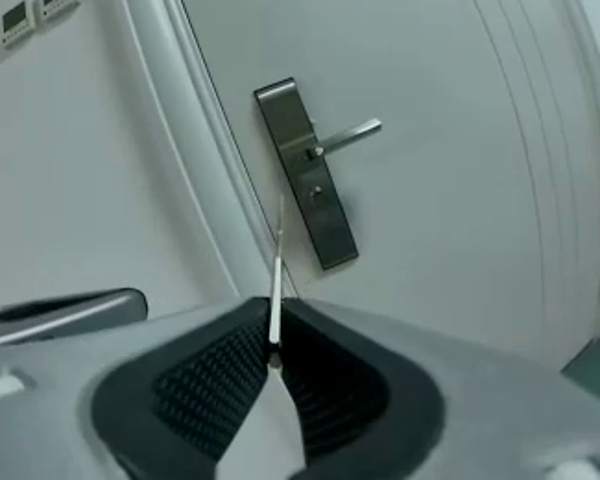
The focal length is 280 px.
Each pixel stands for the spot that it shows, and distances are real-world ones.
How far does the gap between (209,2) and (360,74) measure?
0.934ft

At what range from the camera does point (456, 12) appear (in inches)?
14.89

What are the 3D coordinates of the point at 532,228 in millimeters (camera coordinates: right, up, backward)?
(526, -5, -551)

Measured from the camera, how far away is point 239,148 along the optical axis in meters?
0.41

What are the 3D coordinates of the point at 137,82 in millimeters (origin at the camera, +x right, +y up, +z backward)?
(-259, 236, -346)

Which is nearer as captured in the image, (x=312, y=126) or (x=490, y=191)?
(x=312, y=126)

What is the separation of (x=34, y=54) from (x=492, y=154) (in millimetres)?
897

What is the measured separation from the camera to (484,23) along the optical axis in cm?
39.1

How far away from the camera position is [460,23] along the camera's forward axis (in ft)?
1.27

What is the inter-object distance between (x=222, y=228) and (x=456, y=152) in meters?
0.44

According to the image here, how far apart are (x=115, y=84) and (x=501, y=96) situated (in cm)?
71.9

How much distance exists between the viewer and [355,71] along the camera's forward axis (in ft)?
1.30

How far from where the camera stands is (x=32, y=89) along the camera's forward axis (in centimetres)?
31.8

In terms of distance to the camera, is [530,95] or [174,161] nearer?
[174,161]

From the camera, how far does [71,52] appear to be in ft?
1.02

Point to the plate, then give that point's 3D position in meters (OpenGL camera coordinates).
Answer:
(303, 174), at (0.007, 0.103, -0.437)

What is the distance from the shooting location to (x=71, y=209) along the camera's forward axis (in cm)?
39.9

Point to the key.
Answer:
(272, 305)

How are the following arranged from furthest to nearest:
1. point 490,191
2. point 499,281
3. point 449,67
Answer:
point 499,281, point 490,191, point 449,67
